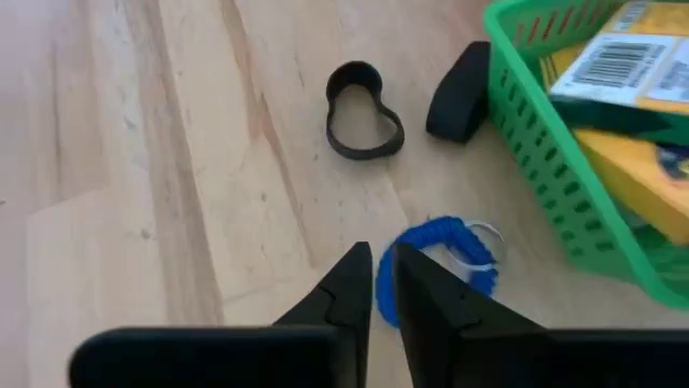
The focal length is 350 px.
- checking depth order, pixel <353, 135> or pixel <409, 292> nearer the camera? Reply in plain English.
- Between pixel <353, 135> and pixel <409, 292>, the one more in the foreground is pixel <409, 292>.
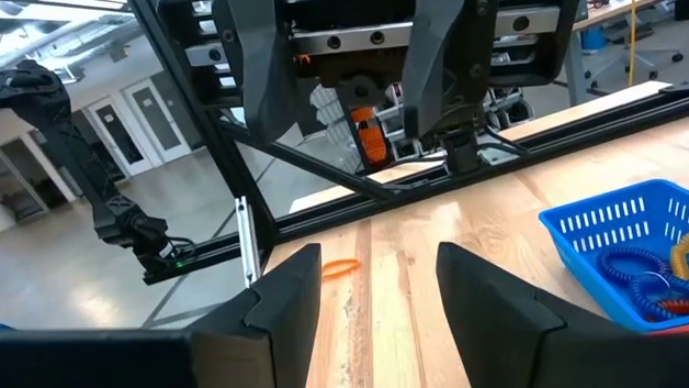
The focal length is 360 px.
- checking depth order, pixel <120, 272> or pixel <248, 294> nearer the camera? Reply in plain English.
- Between pixel <120, 272> and pixel <248, 294>, the one more in the foreground is pixel <248, 294>.
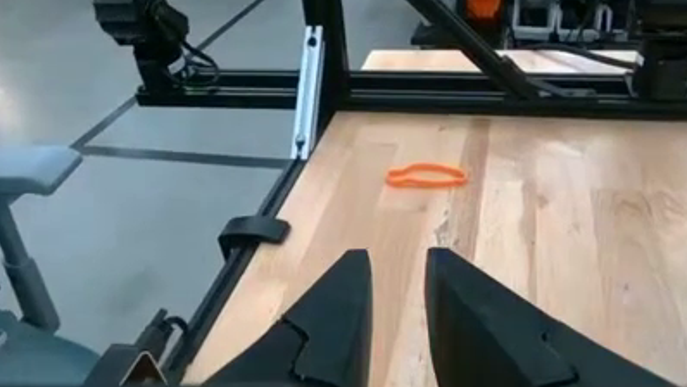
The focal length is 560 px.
- checking depth order, pixel <510, 215> or pixel <501, 107> nearer the camera? Reply in plain English.
- Between pixel <510, 215> and pixel <501, 107>, the one more in the foreground is pixel <510, 215>.
